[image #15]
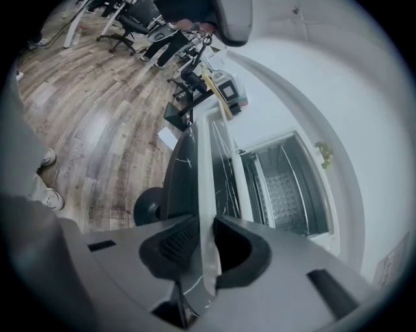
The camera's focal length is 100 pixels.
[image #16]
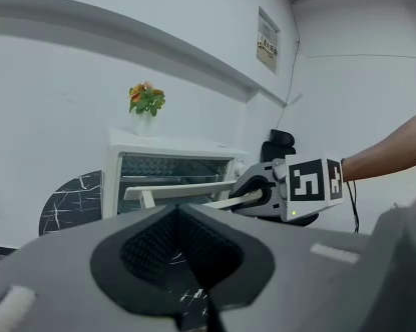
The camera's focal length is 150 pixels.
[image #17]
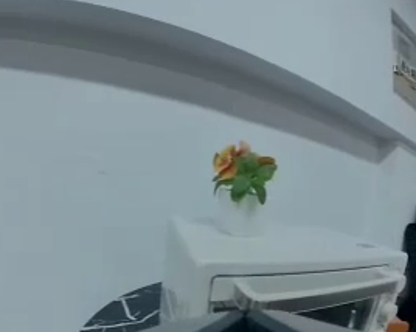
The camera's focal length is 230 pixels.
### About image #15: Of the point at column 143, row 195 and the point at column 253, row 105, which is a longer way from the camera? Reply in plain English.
The point at column 253, row 105, it's more distant.

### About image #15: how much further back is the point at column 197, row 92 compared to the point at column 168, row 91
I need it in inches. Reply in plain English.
Approximately 20.1 inches.

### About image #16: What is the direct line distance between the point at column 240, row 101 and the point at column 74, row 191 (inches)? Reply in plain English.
The distance is about 53.6 inches.

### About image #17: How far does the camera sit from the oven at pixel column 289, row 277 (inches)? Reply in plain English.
Looks like 10.2 inches.

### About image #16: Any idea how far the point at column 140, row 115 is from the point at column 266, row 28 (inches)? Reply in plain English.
Close to 64.4 inches.

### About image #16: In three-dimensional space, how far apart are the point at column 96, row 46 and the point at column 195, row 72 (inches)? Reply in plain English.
It's about 25.0 inches.

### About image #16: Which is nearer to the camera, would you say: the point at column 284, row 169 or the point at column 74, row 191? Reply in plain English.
Looks like the point at column 284, row 169.

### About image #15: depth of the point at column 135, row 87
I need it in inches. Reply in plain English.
Depth: 31.6 inches.

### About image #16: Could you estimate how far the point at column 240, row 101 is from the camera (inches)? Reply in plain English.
Roughly 51.0 inches.

